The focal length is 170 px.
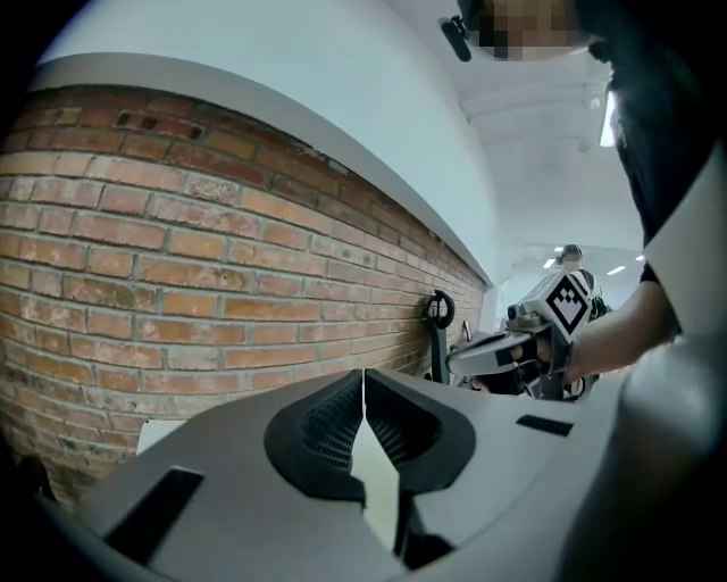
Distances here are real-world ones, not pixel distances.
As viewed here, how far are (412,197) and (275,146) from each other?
0.428m

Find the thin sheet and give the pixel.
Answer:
(377, 483)

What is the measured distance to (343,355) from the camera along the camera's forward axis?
1.749 ft

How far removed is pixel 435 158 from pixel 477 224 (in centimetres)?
75.8

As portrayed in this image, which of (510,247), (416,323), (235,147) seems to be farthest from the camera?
(510,247)

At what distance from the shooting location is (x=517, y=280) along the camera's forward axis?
3.818 meters

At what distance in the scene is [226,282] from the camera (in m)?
0.301

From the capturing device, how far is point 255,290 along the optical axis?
1.124ft

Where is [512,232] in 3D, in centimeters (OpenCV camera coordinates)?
(232.4, -86.6, 207.7)

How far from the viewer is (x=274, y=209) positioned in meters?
0.351

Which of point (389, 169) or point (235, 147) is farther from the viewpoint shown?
point (389, 169)

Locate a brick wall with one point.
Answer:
[172,263]

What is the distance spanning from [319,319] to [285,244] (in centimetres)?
21.6

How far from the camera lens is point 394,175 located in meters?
0.422

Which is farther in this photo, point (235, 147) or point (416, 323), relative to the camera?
point (416, 323)

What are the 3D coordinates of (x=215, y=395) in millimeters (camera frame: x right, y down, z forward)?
(-333, 242, 283)

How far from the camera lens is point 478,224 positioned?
1.110 metres

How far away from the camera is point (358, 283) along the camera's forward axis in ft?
1.796

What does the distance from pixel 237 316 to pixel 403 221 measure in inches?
26.22
